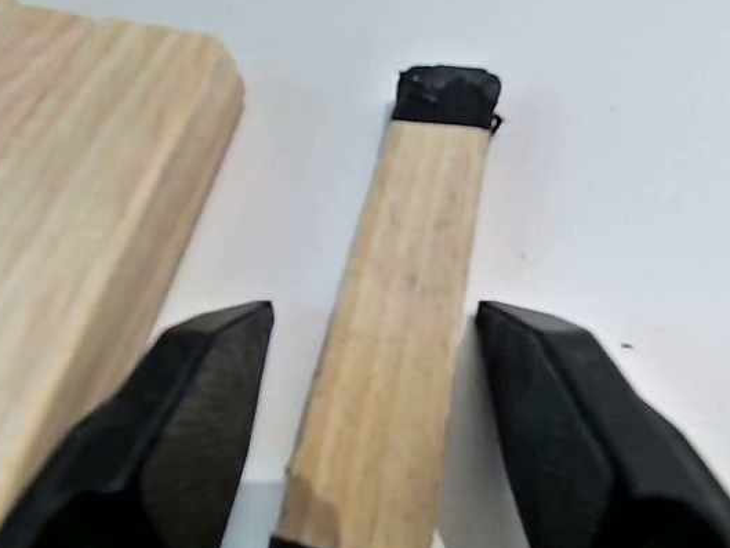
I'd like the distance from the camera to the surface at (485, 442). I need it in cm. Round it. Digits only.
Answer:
9
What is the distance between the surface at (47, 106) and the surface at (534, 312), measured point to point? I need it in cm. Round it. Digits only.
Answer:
13
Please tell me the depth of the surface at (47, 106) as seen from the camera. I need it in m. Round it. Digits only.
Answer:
0.11
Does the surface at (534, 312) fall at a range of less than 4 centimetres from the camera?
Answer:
no
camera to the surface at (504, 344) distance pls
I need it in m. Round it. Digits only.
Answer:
0.08
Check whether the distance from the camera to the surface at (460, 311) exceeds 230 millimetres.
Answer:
no
